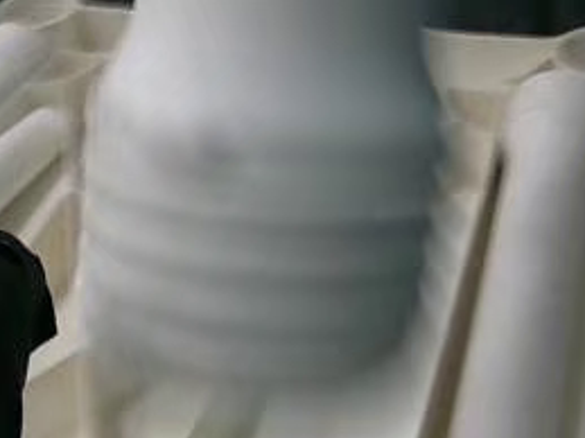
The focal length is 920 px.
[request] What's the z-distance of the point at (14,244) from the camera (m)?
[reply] approximately 0.098 meters
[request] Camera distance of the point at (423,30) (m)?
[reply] approximately 0.109 meters
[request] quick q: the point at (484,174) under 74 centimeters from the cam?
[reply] yes
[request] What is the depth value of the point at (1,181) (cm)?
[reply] approximately 39.9 centimeters
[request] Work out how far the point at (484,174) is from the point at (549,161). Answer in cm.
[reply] approximately 3.2 centimeters
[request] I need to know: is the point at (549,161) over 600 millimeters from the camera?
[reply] no
